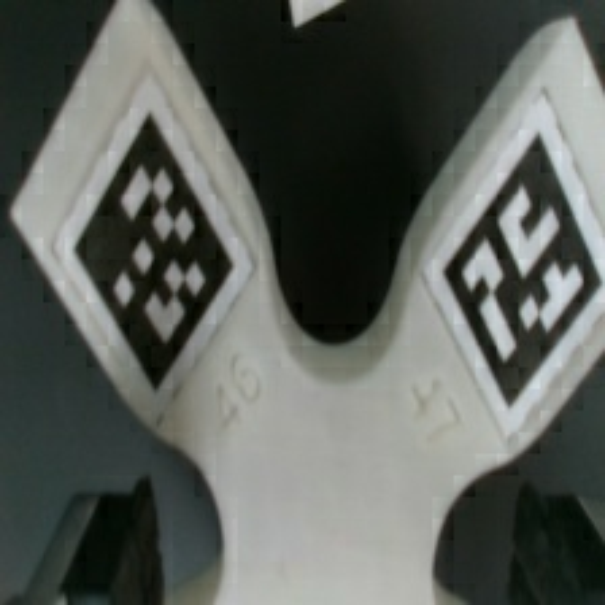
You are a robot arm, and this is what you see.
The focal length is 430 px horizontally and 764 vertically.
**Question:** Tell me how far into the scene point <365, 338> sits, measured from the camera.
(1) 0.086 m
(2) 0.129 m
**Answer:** 1

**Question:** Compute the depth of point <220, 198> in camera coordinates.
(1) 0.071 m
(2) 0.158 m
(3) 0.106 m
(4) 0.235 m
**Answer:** 1

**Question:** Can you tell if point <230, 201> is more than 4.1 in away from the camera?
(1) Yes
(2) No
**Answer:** 2

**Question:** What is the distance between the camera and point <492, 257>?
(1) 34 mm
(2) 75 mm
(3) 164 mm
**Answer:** 2

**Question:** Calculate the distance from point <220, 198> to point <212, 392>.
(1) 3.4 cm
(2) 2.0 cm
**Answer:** 2

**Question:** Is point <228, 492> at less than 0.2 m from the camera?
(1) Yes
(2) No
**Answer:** 1

